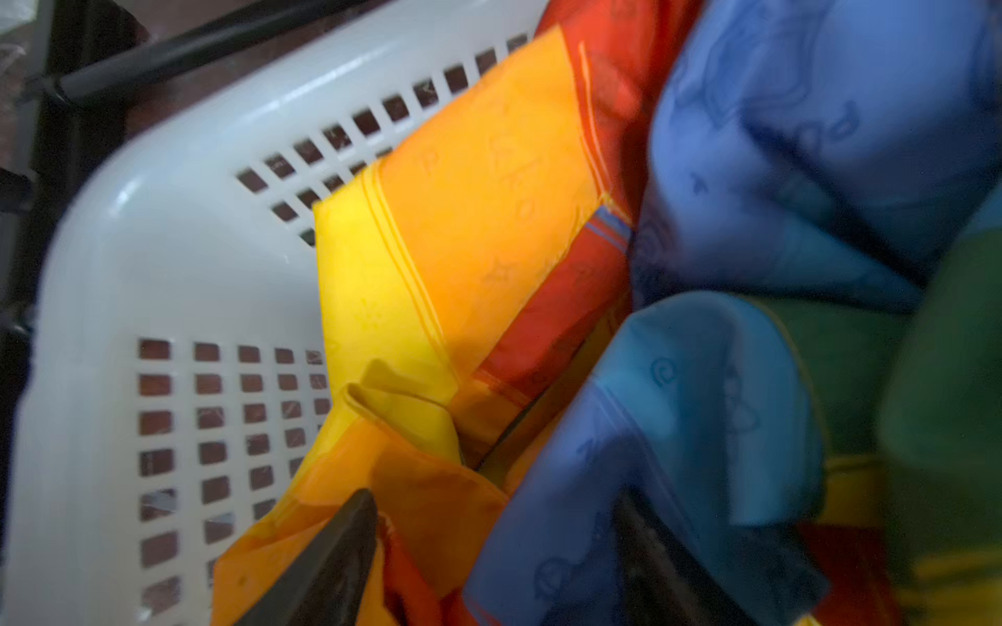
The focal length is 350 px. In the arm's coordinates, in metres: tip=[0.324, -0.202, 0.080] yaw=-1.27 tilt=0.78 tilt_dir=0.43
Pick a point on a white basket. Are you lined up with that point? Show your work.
White basket: pixel (179, 264)
Going straight down, the gripper lands at: (499, 510)
Error right in the image ≈ -0.101 m
Error up in the image ≈ 0.068 m
Image right, in the arm's axes = (cos(yaw), sin(yaw)) = (cos(-1.27), sin(-1.27)) = (0.296, -0.955)
Image up, in the arm's axes = (-sin(yaw), cos(yaw)) = (0.955, 0.296)
Move = error right × image right + error up × image up = -0.101 × (0.296, -0.955) + 0.068 × (0.955, 0.296) = (0.035, 0.117) m
Goal = tip + move = (0.324, -0.202) + (0.035, 0.117) = (0.359, -0.085) m
Length of the move = √(0.035² + 0.117²) = 0.122 m
Lined up (within 0.02 m)? 0.122 ≥ 0.02, so no
